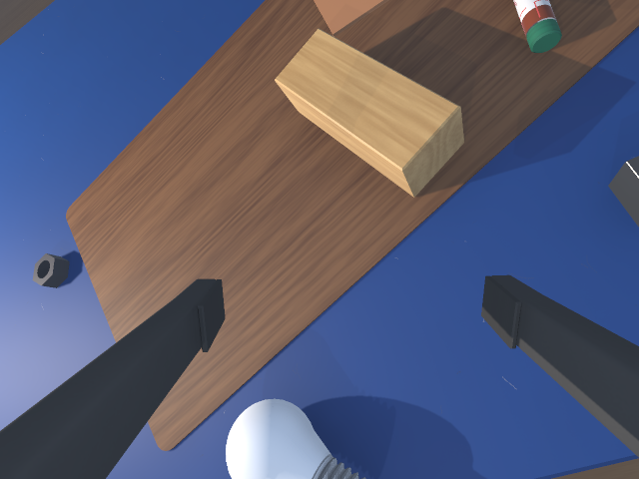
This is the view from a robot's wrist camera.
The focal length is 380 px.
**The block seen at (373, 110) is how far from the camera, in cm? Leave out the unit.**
21.2

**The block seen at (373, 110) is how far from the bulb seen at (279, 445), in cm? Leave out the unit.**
18.0

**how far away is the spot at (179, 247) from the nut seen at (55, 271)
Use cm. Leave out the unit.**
12.6

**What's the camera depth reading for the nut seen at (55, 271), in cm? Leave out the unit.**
32.7

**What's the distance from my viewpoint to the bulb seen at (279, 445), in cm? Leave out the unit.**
18.0

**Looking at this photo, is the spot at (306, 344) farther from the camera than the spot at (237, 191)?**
no

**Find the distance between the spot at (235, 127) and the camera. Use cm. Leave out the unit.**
30.4

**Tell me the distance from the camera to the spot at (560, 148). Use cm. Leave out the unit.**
20.6

